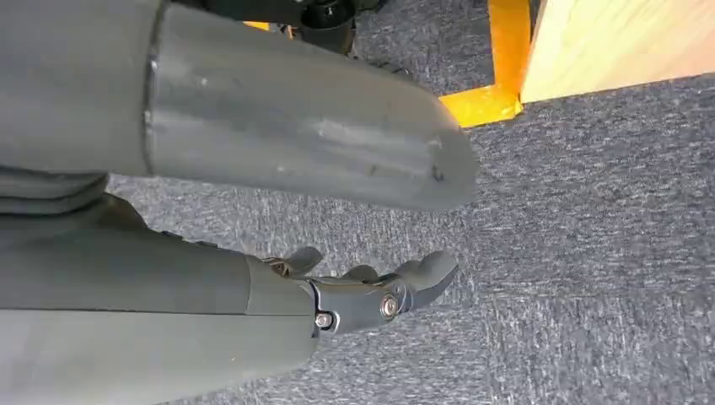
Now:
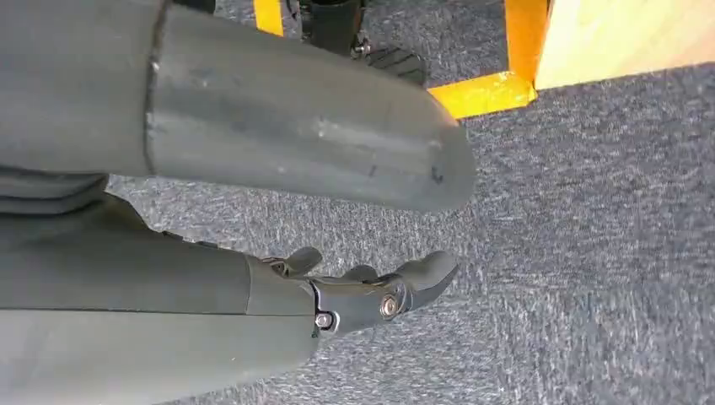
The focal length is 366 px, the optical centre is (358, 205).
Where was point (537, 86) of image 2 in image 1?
[523, 99]
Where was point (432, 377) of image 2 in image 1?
[426, 387]
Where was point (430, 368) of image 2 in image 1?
[424, 378]
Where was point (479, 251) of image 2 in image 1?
[470, 261]
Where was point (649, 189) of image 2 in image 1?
[632, 198]
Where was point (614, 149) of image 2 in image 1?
[597, 160]
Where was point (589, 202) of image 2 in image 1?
[576, 211]
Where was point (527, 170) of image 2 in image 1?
[515, 181]
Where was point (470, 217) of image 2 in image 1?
[460, 227]
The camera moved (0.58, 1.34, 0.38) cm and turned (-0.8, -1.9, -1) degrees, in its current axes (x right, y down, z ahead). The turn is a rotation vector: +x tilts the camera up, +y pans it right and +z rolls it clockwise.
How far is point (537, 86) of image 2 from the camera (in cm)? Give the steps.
Match in image 1: (523, 99)
Lens distortion: small
Corrected for the turn = (523, 99) rotated by (0.8, 1.9, 1) degrees = (540, 95)
Shift in y = 95 − 86 = 9 px, too small to triangulate
Depth ≈ 54.9 cm
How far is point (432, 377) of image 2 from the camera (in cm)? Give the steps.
Match in image 1: (426, 387)
Lens distortion: small
Corrected for the turn = (426, 387) rotated by (0.8, 1.9, 1) degrees = (435, 383)
Shift in y = 383 − 377 = 6 px, too small to triangulate
Depth ≈ 66.2 cm
